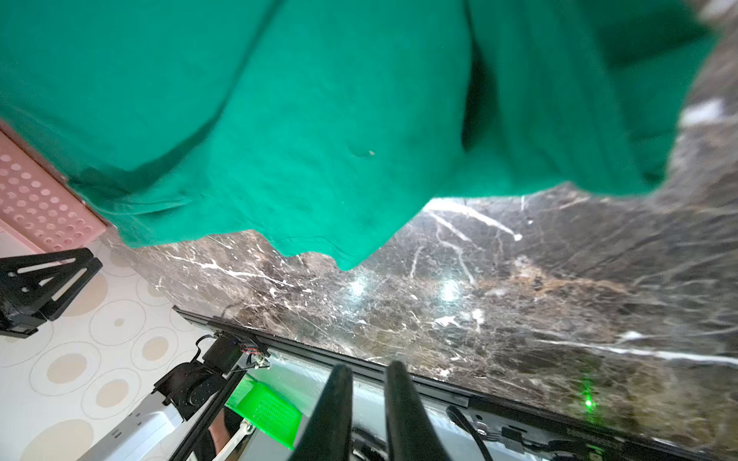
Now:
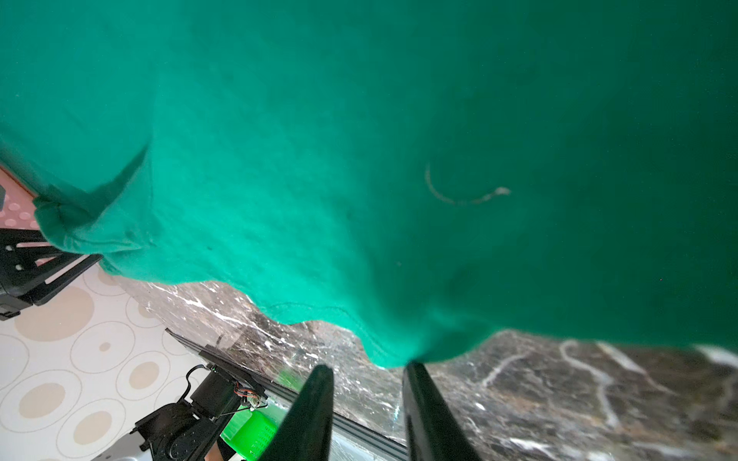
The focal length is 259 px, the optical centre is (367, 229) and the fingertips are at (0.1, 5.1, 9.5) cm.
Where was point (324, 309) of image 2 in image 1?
[312, 239]
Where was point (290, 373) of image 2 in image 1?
[289, 318]
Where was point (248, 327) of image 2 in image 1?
[256, 277]
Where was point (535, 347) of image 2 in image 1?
[426, 238]
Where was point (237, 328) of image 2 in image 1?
[246, 282]
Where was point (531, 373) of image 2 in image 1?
[430, 258]
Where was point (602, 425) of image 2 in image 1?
[469, 285]
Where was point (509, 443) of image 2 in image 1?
[436, 326]
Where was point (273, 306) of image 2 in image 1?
[279, 240]
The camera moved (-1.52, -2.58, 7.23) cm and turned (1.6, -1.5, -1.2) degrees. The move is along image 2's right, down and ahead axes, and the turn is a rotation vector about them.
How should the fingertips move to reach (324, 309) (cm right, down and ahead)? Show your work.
Same point in image 1: (312, 239)
Lens distortion: small
Corrected for the turn = (312, 239) rotated by (-1.6, 1.5, 1.2) degrees = (319, 245)
Disparity in y = 245 - 309 = -64 px
Pixels from centre = 245 - 229 = 16 px
Depth = (focal length * move down - pixels from centre * move ahead) / disparity = (259 * (-2.58) - 16 * 7.23) / (-64) = (-668.22 - 115.68) / (-64) = -783.9 / (-64) = 12.2 cm
Right of the camera ≈ -2.0 cm
Down from the camera ≈ 3.5 cm
From the fingertips = (right, down, depth) - fingertips = (-2.0, 3.5, 12.2) - (0.1, 5.1, 9.5) = (-2.1, -1.6, 2.7) cm
Between the fingers? no
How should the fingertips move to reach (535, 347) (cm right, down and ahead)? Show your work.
Same point in image 1: (426, 238)
Lens distortion: small
Corrected for the turn = (426, 238) rotated by (-1.6, 1.5, 1.2) degrees = (433, 247)
Disparity in x = 433 - 535 = -102 px
Pixels from centre = 433 - 367 = 66 px
Depth = (focal length * move right - pixels from centre * move ahead) / disparity = (259 * (-1.52) - 66 * 7.23) / (-102) = (-393.68 - 477.18) / (-102) = -870.86 / (-102) = 8.5 cm
Right of the camera ≈ 5.6 cm
Down from the camera ≈ 3.6 cm
From the fingertips = (right, down, depth) - fingertips = (5.6, 3.6, 8.5) - (0.1, 5.1, 9.5) = (5.5, -1.5, -1.0) cm
Between the fingers? no
